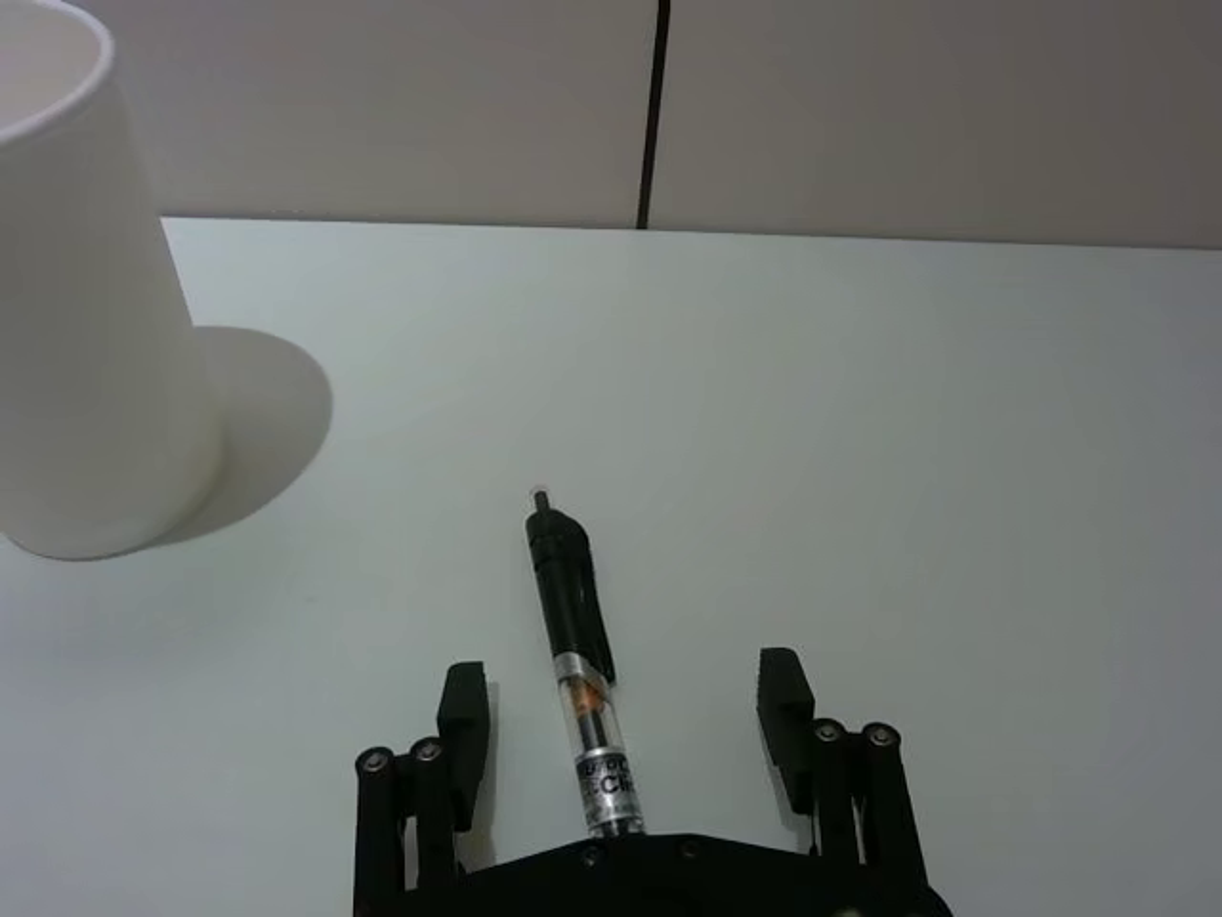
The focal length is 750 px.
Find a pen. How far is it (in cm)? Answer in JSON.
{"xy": [583, 663], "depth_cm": 18.0}
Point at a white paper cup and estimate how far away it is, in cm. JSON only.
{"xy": [107, 411], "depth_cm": 17.1}
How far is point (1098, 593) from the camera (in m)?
0.212
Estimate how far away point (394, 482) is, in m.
0.226
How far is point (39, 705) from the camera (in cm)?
18.3
